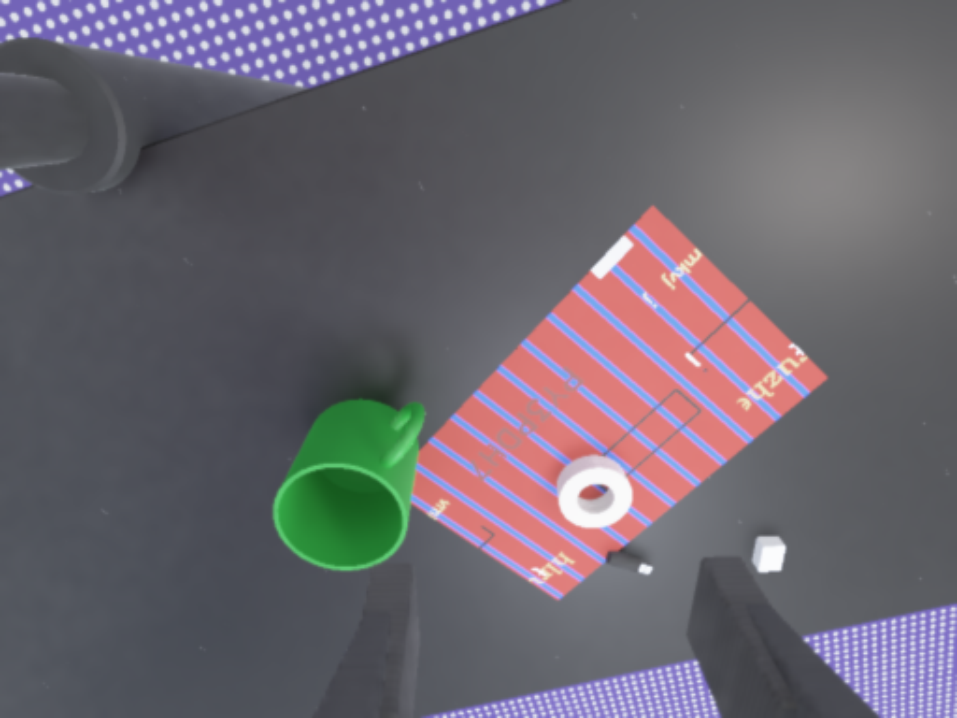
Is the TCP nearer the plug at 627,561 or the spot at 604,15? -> Go with the spot at 604,15.
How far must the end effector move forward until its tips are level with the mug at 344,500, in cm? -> 30.6 cm forward.
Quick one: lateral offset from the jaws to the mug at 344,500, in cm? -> It's 11.8 cm to the left.
